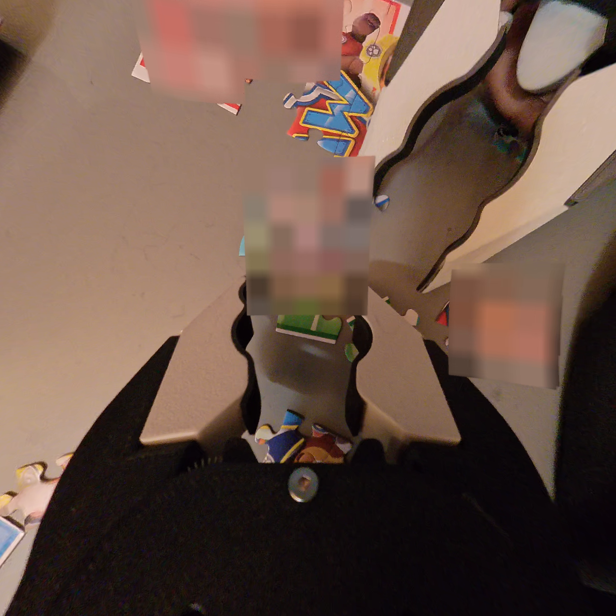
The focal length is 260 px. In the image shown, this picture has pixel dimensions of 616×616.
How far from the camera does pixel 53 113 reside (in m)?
0.152

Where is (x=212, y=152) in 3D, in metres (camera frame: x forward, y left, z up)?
(0.158, 0.059, 0.095)

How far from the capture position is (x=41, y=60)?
0.154 meters

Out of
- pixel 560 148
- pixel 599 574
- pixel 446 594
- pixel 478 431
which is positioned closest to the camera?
pixel 446 594

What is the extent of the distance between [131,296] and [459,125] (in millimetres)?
234

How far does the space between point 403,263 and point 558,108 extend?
88 mm

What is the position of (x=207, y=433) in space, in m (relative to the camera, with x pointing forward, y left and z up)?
(0.063, 0.024, -0.031)

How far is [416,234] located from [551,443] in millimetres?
155

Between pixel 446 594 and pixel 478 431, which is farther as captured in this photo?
pixel 478 431

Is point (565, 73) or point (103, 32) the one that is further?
point (103, 32)

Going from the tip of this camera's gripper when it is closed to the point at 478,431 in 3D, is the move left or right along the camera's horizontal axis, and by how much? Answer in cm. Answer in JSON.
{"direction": "right", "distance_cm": 4.2}

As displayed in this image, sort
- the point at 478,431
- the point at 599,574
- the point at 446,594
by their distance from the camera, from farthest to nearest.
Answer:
the point at 599,574
the point at 478,431
the point at 446,594

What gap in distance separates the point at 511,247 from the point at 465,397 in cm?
14.7

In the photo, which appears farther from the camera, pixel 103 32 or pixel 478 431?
pixel 103 32

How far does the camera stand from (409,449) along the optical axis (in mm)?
63

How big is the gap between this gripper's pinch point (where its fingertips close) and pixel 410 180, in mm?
96

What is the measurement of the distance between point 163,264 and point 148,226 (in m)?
0.025

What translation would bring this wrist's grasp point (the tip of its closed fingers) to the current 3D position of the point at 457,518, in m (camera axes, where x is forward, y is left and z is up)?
(-0.107, -0.027, -0.052)

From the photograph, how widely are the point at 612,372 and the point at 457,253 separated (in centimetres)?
12.4

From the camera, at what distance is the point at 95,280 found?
0.148 m

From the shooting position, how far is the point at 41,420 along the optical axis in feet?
0.461

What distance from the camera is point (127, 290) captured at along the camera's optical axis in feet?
0.489

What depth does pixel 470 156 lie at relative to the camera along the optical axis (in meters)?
0.171

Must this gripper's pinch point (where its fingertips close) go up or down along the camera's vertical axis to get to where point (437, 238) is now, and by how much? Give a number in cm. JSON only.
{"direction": "up", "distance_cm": 3.0}

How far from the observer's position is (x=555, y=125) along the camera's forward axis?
0.090m

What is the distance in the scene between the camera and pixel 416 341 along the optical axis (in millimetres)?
91

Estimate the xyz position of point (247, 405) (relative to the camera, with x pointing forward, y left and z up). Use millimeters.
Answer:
(71, 17, -27)
